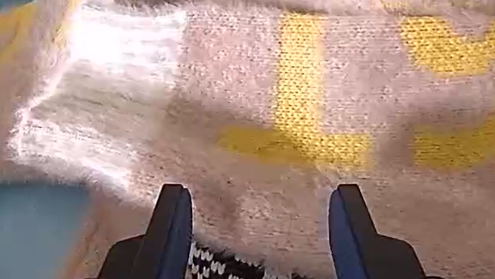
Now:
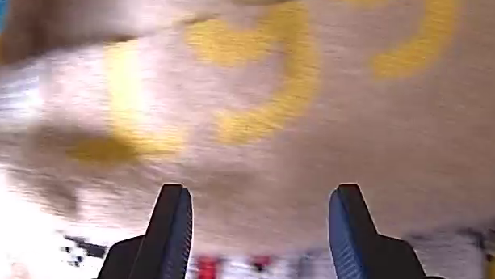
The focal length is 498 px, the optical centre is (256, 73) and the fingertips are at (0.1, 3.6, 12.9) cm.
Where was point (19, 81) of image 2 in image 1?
[148, 32]
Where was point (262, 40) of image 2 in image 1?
[480, 55]
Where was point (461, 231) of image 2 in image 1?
out of view
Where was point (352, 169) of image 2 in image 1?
out of view
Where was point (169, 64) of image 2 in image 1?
[372, 58]
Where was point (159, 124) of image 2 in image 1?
[343, 126]
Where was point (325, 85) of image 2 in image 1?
out of view
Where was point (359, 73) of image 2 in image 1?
out of view
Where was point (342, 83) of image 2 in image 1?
out of view
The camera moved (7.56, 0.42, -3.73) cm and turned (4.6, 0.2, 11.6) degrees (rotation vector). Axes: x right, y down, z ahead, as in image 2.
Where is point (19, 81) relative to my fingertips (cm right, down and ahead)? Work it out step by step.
Same point in image 1: (148, 32)
Lens distortion: too large to triangulate
Depth by eye ≈ 23.3 cm
Right of the camera ≈ -12.1 cm
Down from the camera ≈ 0.4 cm
Offset = (right, down, depth) - fingertips = (-12.1, 0.4, 23.3) - (0.1, 3.6, 12.9) = (-12.2, -3.2, 10.4) cm
If I closed now, would that point be between the fingertips? no
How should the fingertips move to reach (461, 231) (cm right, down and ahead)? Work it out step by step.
Same point in image 1: out of view, so can't triangulate
Depth by eye ≈ 16.1 cm
Right of the camera ≈ 7.3 cm
Down from the camera ≈ 5.7 cm
Offset = (right, down, depth) - fingertips = (7.3, 5.7, 16.1) - (0.1, 3.6, 12.9) = (7.2, 2.1, 3.2) cm
If I closed now, would that point be between the fingertips? no
